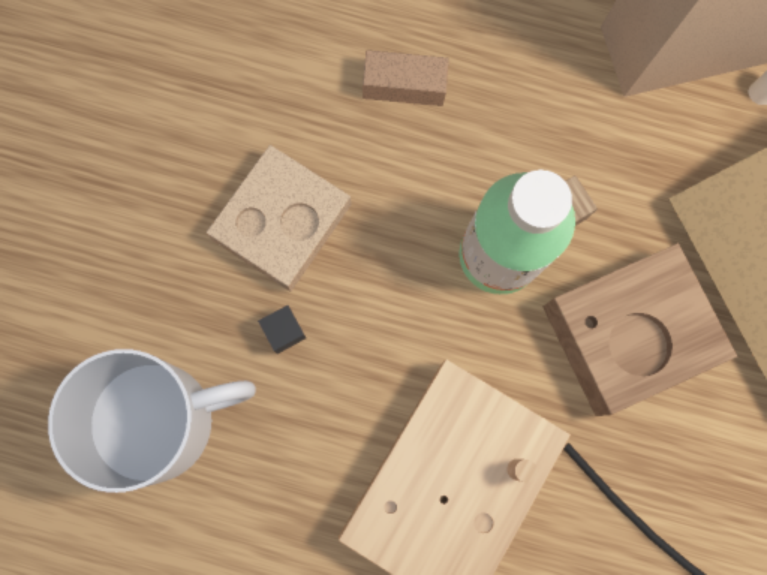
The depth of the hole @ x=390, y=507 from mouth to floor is 0.6 cm.
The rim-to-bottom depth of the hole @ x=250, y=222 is 0.6 cm.
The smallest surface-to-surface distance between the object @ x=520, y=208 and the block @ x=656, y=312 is 1.7 cm.
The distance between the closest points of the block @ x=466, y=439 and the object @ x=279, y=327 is 8.2 cm.
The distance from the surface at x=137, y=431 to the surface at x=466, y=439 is 20.1 cm.
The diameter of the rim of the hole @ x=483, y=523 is 1.2 cm.
